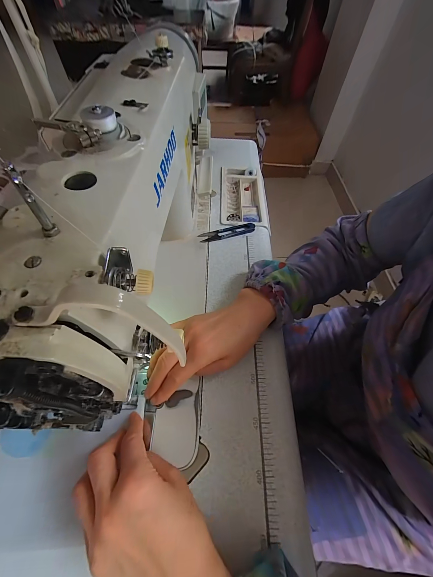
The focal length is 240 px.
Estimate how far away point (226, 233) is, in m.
0.439
